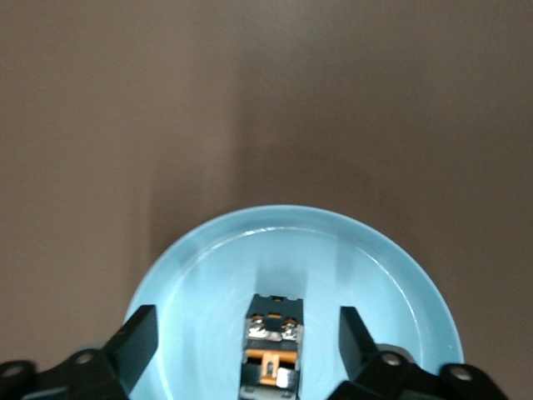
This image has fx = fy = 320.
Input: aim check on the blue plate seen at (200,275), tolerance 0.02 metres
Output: No.
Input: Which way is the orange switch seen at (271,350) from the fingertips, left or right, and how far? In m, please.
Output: Right 0.01 metres.
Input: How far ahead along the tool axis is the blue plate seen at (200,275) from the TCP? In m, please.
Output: 0.03 metres.
